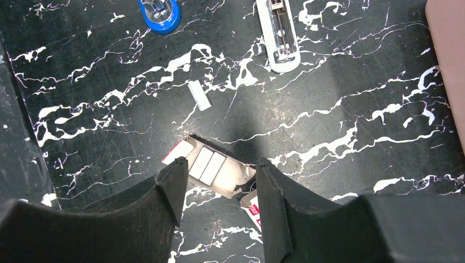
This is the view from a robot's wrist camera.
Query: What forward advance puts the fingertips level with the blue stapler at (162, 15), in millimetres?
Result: For the fingertips to be even with the blue stapler at (162, 15), the arm must advance 161 millimetres.
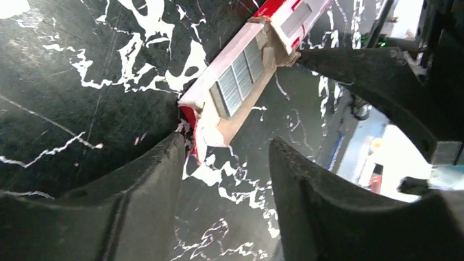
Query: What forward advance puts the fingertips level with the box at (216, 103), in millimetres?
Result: For the fingertips to be even with the box at (216, 103), the arm must advance 22 millimetres.
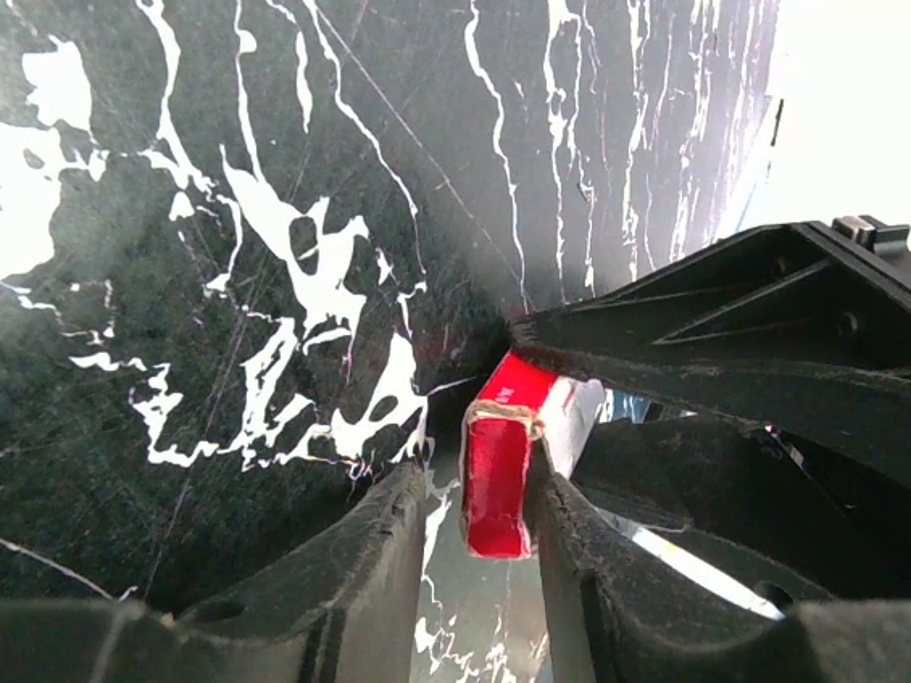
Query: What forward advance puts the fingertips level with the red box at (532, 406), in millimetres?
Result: For the fingertips to be even with the red box at (532, 406), the arm must advance 14 millimetres.
